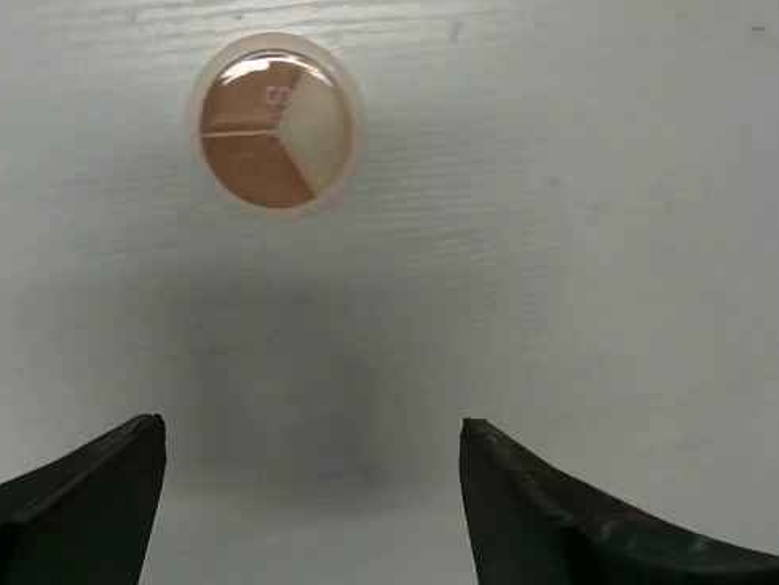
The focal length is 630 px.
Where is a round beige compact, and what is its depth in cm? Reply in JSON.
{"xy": [276, 115], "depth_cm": 17.3}
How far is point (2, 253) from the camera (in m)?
0.198
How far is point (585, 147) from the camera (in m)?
0.195
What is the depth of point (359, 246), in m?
0.204
